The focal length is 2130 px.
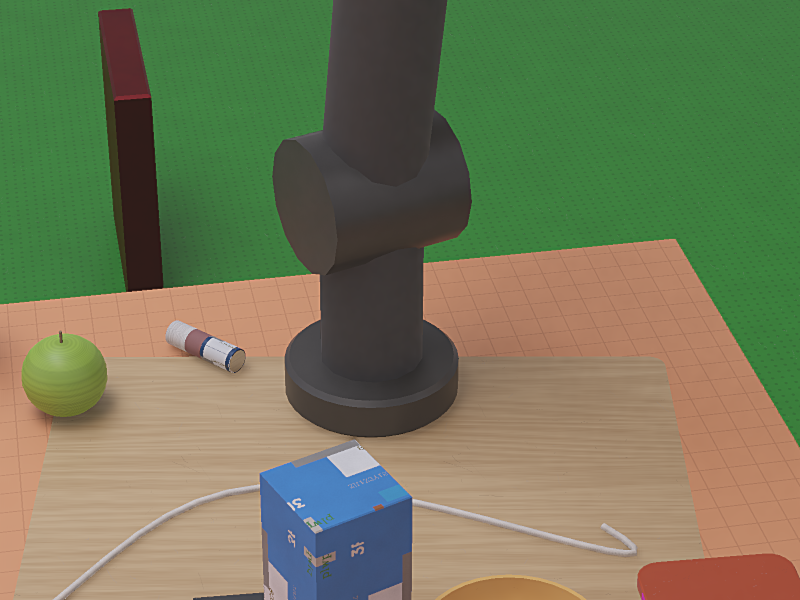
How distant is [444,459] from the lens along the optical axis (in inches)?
64.52

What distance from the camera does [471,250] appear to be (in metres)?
3.225

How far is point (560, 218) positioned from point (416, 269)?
1.694 metres

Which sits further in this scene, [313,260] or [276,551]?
[313,260]

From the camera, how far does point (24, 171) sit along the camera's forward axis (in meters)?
3.425

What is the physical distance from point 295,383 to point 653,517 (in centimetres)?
30.0

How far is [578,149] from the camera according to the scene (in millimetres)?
3498

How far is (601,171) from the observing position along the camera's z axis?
11.271 ft

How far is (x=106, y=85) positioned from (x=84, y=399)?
147.5 centimetres

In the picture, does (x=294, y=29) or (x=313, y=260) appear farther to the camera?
(x=294, y=29)

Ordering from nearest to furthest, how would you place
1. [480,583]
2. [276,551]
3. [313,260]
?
[276,551]
[480,583]
[313,260]

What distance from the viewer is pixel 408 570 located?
1.331m

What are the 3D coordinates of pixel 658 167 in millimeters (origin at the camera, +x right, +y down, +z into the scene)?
(418, -214, 3448)

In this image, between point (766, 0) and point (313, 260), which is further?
point (766, 0)

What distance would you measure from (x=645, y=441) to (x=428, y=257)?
5.129 feet

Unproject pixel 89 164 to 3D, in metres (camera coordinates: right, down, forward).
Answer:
(-0.502, -0.219, 3.446)

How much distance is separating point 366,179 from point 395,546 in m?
0.345

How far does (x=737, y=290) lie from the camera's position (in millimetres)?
3132

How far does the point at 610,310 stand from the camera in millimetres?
1821

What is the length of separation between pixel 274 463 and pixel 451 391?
15.5 centimetres

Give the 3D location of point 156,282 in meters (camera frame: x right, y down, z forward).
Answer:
(-0.347, -0.025, 3.039)

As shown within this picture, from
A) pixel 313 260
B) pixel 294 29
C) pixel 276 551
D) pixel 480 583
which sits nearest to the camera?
pixel 276 551

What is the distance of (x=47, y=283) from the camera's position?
3139 mm
